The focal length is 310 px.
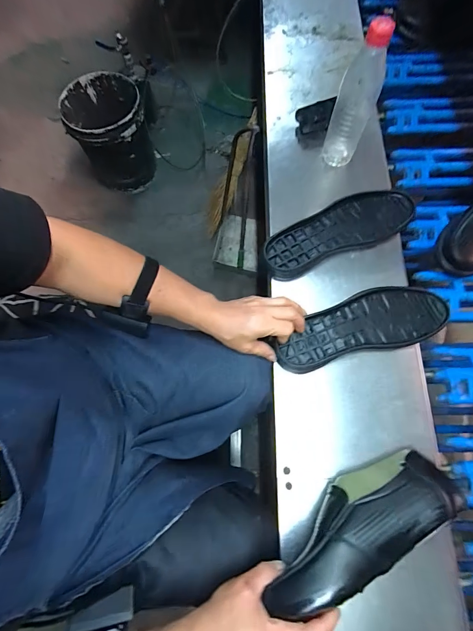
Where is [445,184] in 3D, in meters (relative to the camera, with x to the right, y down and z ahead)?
(0.427, -0.268, 0.652)

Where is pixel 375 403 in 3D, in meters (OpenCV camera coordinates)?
(0.213, 0.134, 0.493)

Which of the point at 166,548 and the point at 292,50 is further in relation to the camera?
the point at 292,50

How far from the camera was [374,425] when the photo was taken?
484 mm

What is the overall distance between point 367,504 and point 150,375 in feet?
1.08

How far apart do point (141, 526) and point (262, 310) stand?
332 millimetres

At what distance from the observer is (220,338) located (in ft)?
1.49

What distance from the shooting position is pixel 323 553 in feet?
1.22

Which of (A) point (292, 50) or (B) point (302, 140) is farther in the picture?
(A) point (292, 50)

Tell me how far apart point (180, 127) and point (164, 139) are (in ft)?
0.40

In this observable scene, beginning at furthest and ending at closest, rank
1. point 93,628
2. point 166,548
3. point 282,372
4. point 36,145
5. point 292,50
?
point 36,145 > point 292,50 > point 282,372 > point 166,548 > point 93,628

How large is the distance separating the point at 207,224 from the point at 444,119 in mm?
965

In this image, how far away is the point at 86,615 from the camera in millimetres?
343

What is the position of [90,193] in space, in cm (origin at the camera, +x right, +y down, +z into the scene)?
(-72.3, -60.0, 152.3)

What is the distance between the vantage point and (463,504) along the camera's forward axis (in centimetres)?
38.9

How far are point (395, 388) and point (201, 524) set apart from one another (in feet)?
1.13

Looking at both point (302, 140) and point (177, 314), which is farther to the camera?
point (302, 140)

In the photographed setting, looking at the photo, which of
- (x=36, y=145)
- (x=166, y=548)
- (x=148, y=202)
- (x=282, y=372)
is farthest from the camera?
(x=36, y=145)

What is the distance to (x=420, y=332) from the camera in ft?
1.68

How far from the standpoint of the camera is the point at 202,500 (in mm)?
449

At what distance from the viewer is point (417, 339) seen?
0.50 metres

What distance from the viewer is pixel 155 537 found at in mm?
411

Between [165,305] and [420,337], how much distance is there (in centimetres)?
39.7
